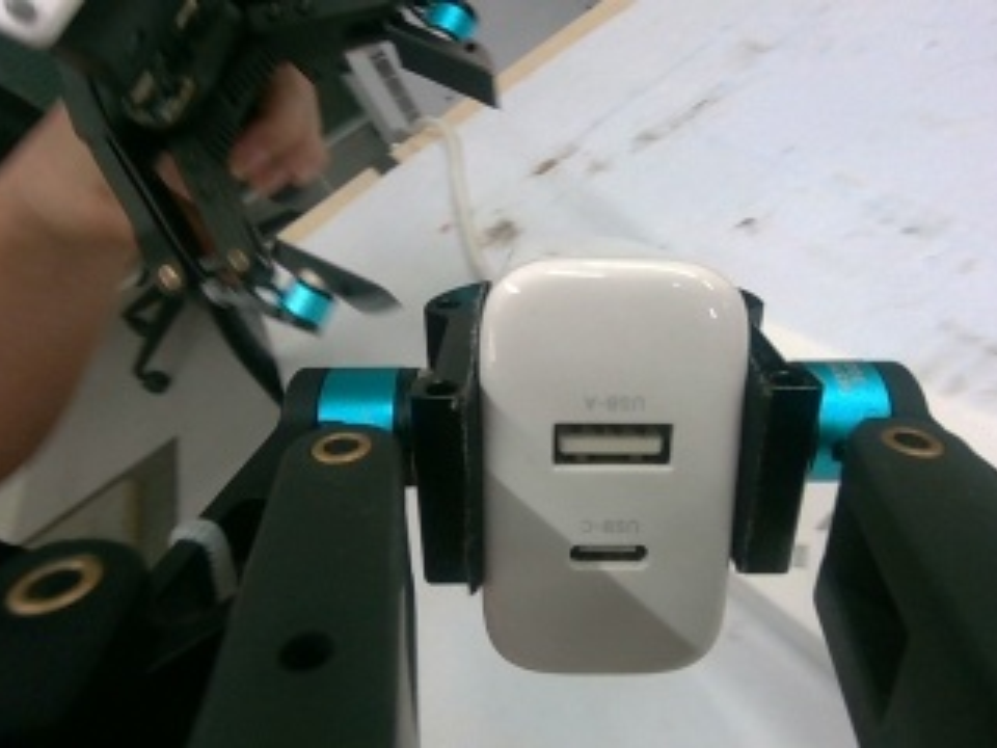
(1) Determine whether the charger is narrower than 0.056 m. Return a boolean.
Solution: true
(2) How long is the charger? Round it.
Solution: 0.06 m
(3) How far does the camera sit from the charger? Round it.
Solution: 0.09 m
